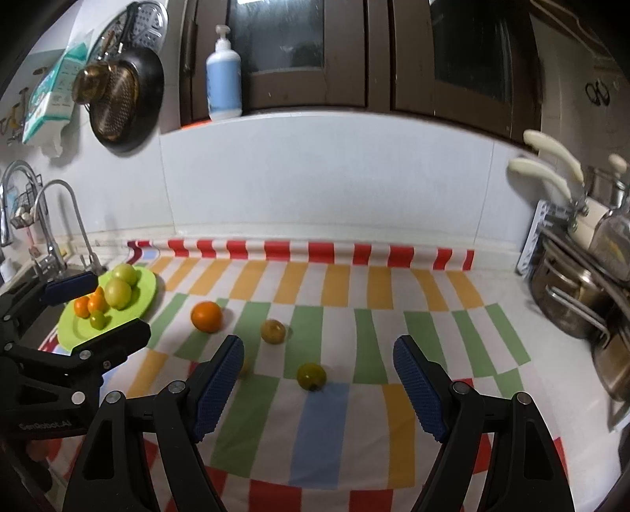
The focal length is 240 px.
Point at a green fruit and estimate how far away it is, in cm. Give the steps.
Pixel: (311, 376)
Endpoints: (295, 377), (327, 377)
Apparent size = 327 - 295 = 32 px
Actual size ~ 2.9 cm
Distance from the camera = focal length * actual size / apparent size = 240 * 2.9 / 32 = 21.8 cm
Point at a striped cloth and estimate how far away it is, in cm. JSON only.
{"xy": [315, 433], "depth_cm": 17.8}
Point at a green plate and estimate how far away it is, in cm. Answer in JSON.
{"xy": [148, 294], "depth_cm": 30.9}
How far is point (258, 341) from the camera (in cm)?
26.9
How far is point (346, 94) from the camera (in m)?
0.336
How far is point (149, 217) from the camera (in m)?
0.418
